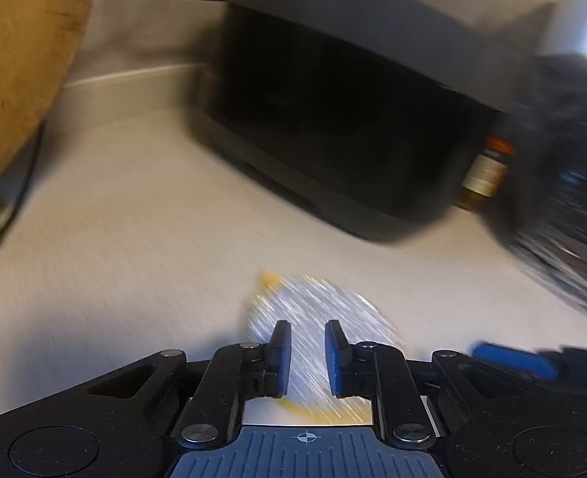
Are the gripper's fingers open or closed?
Open
How far does the tabletop at [112, 260] lie from the point of view of this shot? Round it.
Estimated at 24cm.
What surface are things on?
They are on a plain, light beige countertop or tabletop.
How far does the point at [534, 179] lie from the point of view of this shot? Round it.
38cm, roughly.
Work out how far the point at [407, 19] is from the camera's viewpoint. Round it.
Roughly 22cm from the viewpoint.
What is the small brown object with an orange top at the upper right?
Bottle
